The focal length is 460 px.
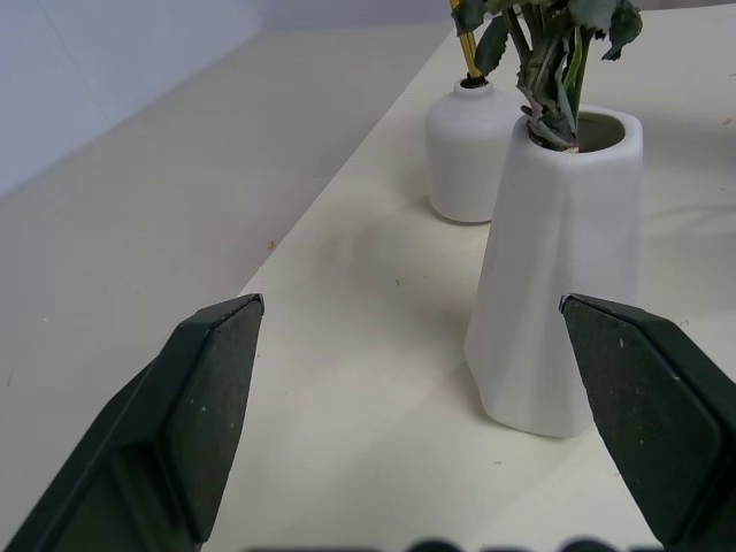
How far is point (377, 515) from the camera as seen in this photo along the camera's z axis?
0.200m

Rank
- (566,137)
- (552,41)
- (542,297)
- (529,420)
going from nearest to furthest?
(552,41)
(566,137)
(542,297)
(529,420)

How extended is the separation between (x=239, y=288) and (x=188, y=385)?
0.272 metres

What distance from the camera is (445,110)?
0.295m

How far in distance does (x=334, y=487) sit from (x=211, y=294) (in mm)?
174

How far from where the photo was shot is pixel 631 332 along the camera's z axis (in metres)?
0.076

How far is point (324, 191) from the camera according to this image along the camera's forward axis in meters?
0.403

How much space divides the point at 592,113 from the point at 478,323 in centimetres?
9.0

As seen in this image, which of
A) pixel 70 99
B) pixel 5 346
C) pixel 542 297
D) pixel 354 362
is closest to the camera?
pixel 542 297

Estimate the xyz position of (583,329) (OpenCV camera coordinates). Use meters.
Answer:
(0.045, 0.011, 0.095)

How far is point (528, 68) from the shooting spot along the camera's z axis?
10.7 centimetres

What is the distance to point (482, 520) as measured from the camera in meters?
0.193

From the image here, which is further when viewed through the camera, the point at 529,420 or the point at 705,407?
the point at 529,420

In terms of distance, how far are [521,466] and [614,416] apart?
0.139 m

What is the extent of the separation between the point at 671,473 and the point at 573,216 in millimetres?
93

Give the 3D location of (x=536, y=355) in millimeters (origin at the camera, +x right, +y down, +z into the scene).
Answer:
(66, 31, 179)

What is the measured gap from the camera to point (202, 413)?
68mm

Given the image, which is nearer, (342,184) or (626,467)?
(626,467)

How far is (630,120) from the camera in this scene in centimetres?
14.3

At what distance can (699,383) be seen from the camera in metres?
0.064

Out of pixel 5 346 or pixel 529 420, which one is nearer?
pixel 529 420

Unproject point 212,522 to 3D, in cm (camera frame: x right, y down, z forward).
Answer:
(-2.5, 3.9, 7.1)

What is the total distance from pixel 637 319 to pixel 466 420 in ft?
0.516
